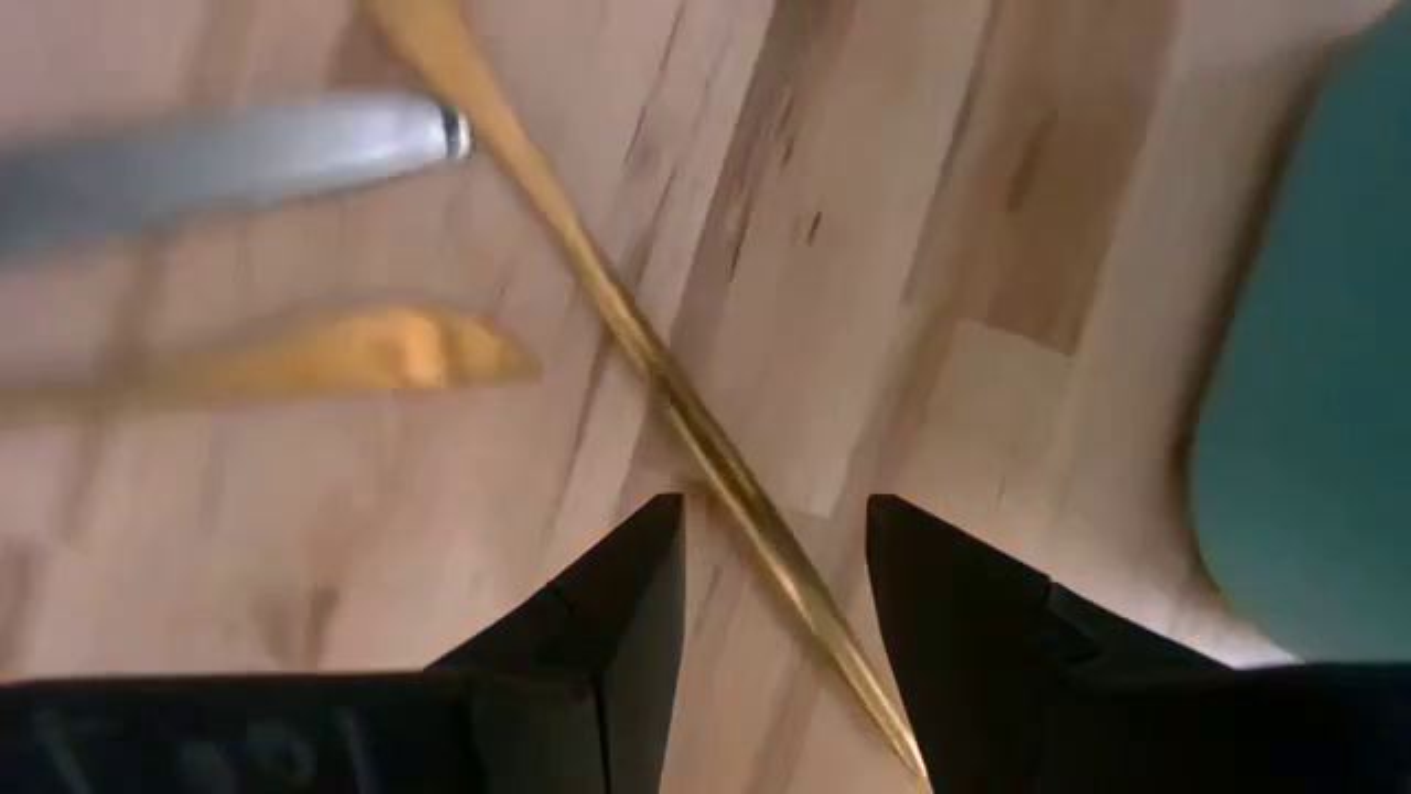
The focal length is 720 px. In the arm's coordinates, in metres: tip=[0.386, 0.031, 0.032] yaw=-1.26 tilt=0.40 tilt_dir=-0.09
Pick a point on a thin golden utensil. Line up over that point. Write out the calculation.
Thin golden utensil: pixel (728, 486)
Spot straight below the gripper: (740, 487)
Error right in the image ≈ -0.002 m
Error up in the image ≈ 0.000 m
Image right, in the arm's axes = (cos(yaw), sin(yaw)) = (cos(-1.26), sin(-1.26)) = (0.306, -0.952)
Image up, in the arm's axes = (-sin(yaw), cos(yaw)) = (0.952, 0.306)
Move = error right · image right + error up · image up = -0.002 · (0.306, -0.952) + 0.000 · (0.952, 0.306) = (-0.001, 0.002) m
Goal = tip + move = (0.386, 0.031) + (-0.001, 0.002) = (0.385, 0.033) m
Distance to move = √((-0.001)² + 0.002²) = 0.002 m
Lined up already (within 0.02 m)? 0.002 < 0.02, so yes
